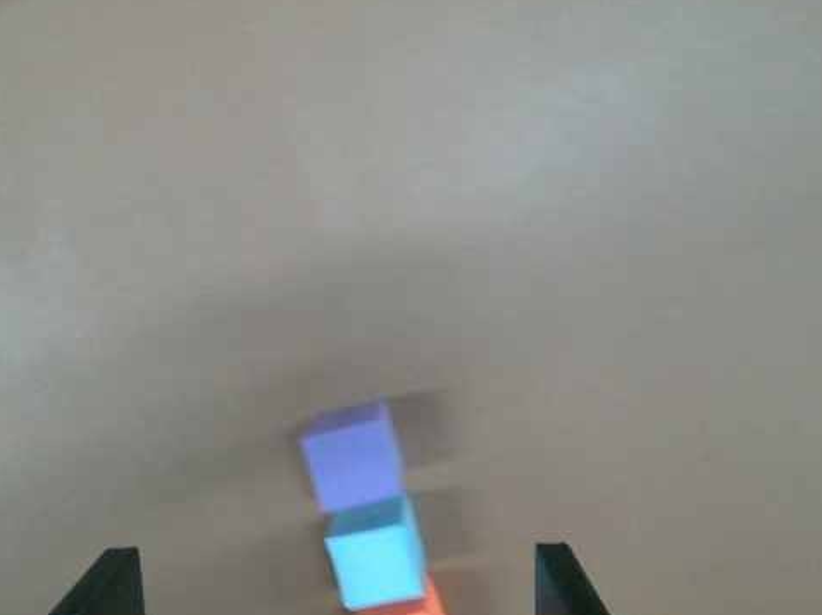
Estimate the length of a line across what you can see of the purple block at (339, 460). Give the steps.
Physical size ≈ 7.1 cm
Edge pixels: (307, 469), (399, 444)
Size in the image = √((399 − 307)² + (469 − 444)²) = 95 px
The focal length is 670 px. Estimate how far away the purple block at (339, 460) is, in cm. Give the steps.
Distance from the camera = focal length × physical size ÷ size in the image = 670 × 7.1 ÷ 95 = 50.1 cm
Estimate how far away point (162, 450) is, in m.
0.568
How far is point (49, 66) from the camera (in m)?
0.523
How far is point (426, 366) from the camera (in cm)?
54.1
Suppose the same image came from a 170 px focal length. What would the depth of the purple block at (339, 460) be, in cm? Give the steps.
Distance from the camera = focal length × physical size ÷ size in the image = 170 × 7.1 ÷ 95 = 12.7 cm
